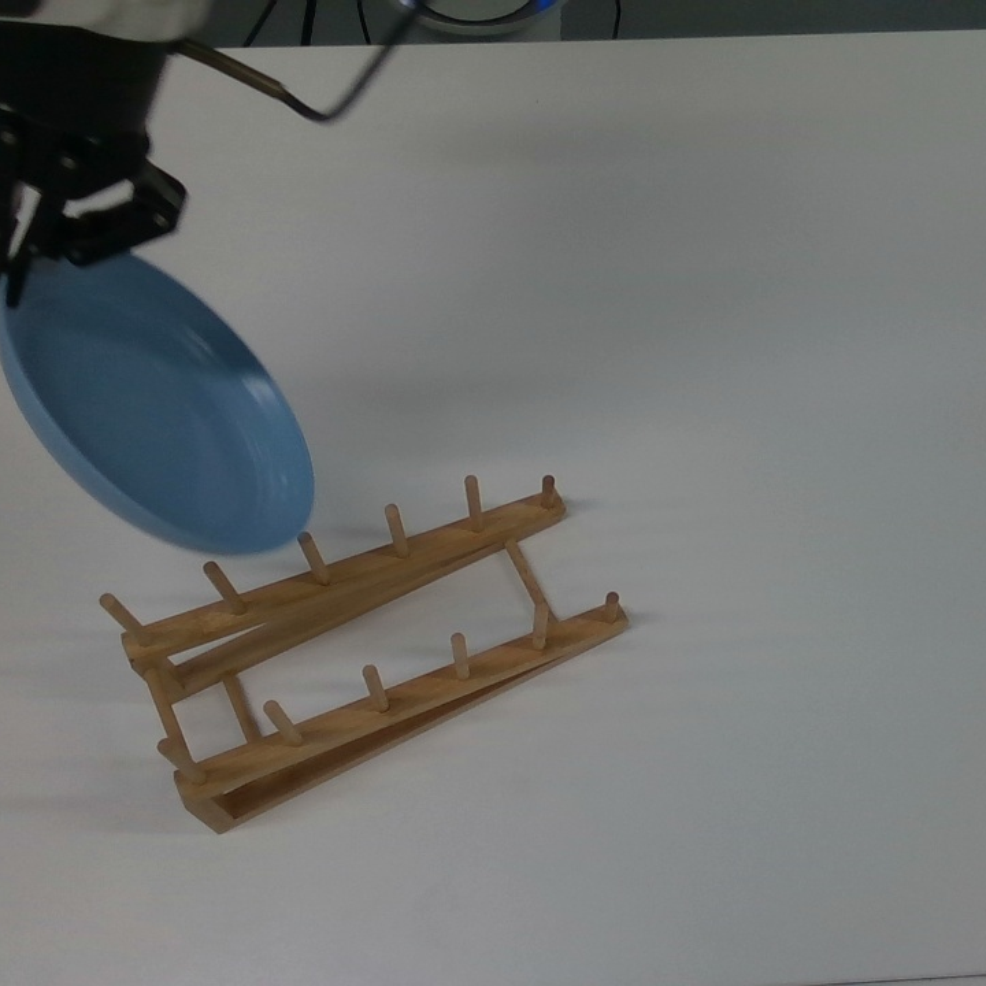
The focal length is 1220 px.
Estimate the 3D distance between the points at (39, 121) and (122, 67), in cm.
4.2
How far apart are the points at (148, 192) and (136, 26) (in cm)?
10.5
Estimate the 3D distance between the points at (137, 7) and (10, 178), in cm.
12.4
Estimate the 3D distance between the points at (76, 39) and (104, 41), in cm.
1.1
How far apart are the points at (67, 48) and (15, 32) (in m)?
0.02
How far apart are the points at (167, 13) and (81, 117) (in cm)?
6.1
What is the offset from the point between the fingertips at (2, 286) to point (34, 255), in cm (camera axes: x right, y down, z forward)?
2.9, -1.0, -2.9
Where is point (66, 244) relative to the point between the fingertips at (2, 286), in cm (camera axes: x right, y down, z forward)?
4.3, -1.5, -2.7
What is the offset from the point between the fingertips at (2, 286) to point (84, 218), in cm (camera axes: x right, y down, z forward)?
4.9, -2.9, -2.0
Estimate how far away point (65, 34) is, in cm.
46.8
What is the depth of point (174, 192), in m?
0.57
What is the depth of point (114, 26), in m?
0.46
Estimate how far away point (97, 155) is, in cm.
53.3
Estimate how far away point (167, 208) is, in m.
0.56
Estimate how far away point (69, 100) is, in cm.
48.6
